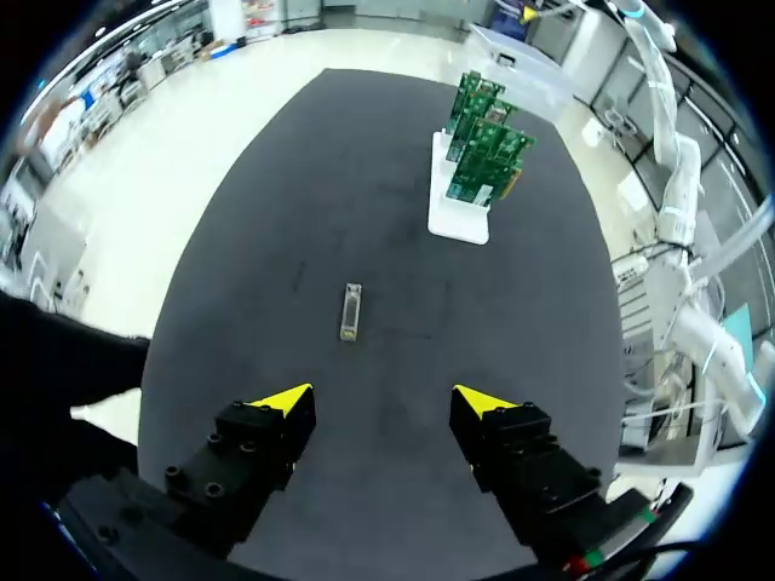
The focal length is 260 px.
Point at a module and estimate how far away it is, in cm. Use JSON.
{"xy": [350, 312], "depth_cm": 25.9}
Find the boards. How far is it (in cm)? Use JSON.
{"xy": [484, 145], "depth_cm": 20.6}
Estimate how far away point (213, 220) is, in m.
0.284
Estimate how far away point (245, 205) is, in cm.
29.7
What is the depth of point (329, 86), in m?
0.449
